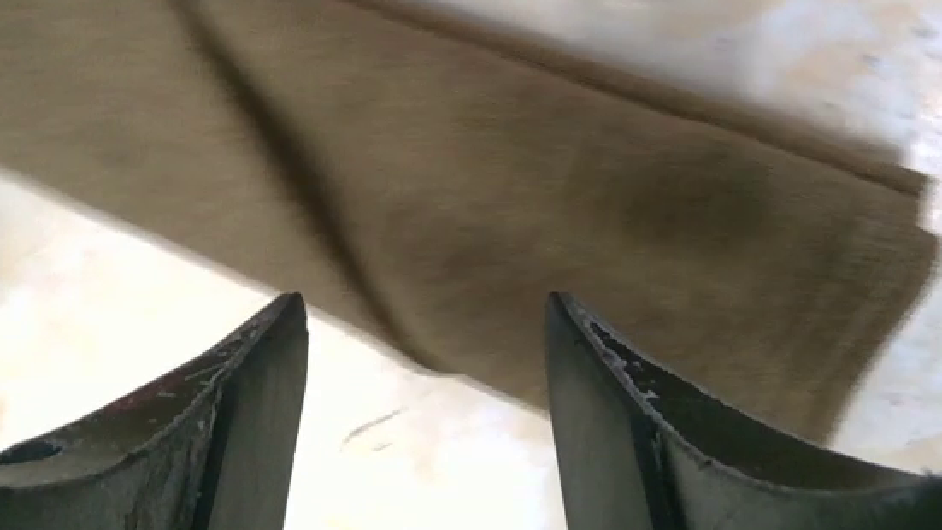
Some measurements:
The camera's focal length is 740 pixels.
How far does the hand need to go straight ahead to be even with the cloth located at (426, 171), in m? 0.033 m ahead.
